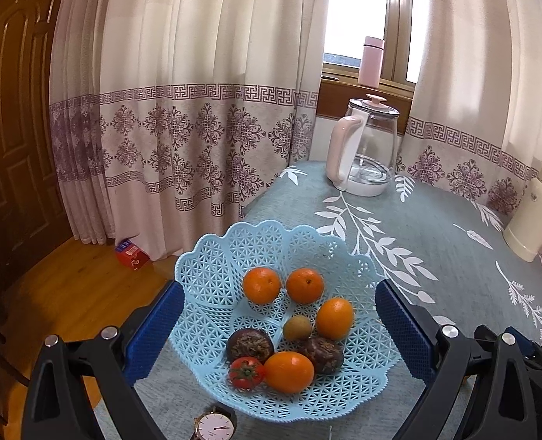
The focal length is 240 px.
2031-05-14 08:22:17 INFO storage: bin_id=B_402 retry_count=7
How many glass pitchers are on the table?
One
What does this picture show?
A light-blue basket of fruit sits on a table with a grey leaf-patterned cloth, near a glass pitcher and patterned curtains, with dark gripper fingers in the foreground.
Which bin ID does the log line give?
B_402
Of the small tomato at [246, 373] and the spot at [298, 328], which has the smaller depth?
The small tomato is nearer.
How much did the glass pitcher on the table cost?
Can't tell from the photo
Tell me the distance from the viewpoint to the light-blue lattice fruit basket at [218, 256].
It's 24.7 centimeters away.
